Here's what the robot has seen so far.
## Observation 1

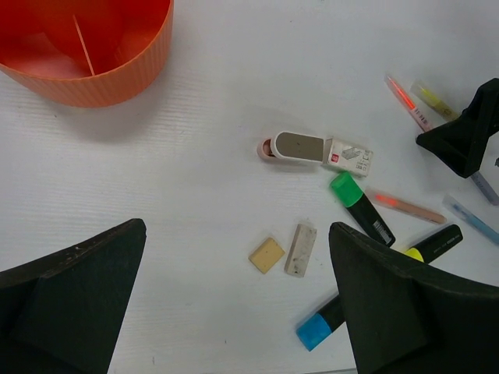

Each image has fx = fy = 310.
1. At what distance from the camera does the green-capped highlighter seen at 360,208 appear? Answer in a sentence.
From the viewpoint of this photo, the green-capped highlighter seen at 360,208 is 340 millimetres away.
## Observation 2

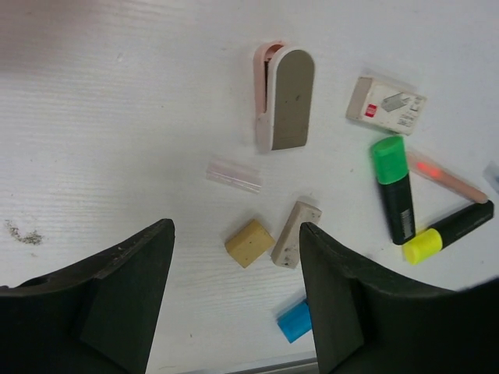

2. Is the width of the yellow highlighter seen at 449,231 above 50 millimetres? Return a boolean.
false
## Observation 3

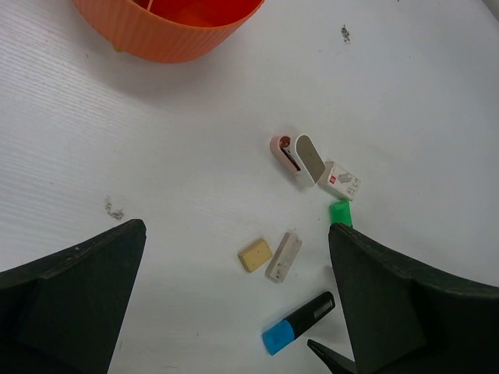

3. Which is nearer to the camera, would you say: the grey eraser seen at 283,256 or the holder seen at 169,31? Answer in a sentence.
Between the grey eraser seen at 283,256 and the holder seen at 169,31, the one more in the foreground is the holder.
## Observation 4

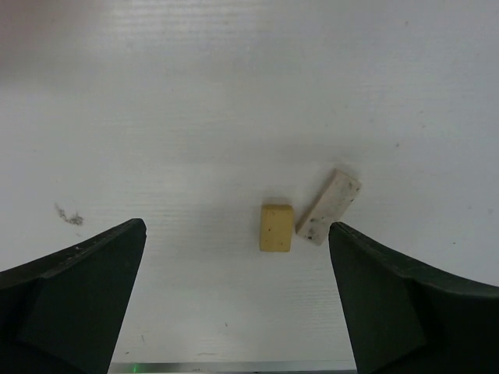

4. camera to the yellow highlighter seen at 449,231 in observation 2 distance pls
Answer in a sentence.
The range from the camera to the yellow highlighter seen at 449,231 in observation 2 is 289 millimetres.
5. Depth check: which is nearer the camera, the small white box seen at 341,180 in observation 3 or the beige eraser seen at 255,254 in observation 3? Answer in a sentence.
Measured from the camera, the closer of the small white box seen at 341,180 in observation 3 and the beige eraser seen at 255,254 in observation 3 is the beige eraser.
